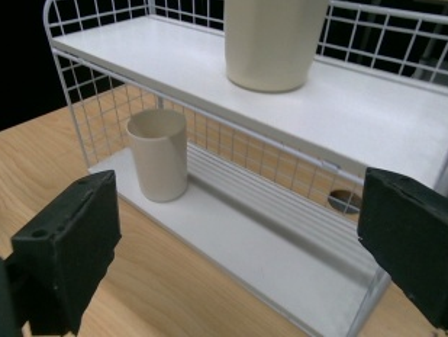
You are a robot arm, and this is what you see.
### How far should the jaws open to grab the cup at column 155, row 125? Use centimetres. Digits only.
6.3

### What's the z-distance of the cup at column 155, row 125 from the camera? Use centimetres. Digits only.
40.6

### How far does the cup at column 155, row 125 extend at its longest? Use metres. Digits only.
0.116

